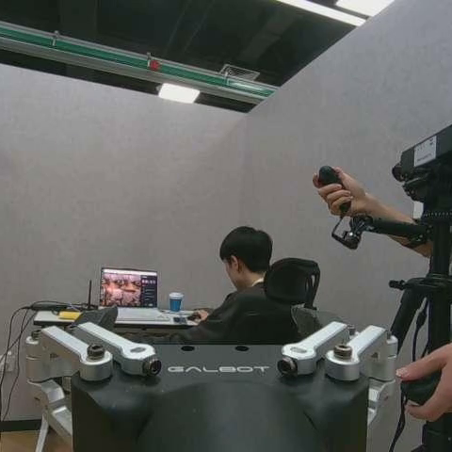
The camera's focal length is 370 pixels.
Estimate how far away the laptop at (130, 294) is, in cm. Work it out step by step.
Real size ~ 34.3 cm
Opposite edges: (100, 294), (156, 294)
Size in pixels = 156 - 100 = 56 px
Depth = focal length * real size / size in pixels = 370 * 34.3 / 56 = 226.6 cm
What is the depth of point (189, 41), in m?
5.091
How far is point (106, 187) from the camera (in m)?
2.418
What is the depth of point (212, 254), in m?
2.599
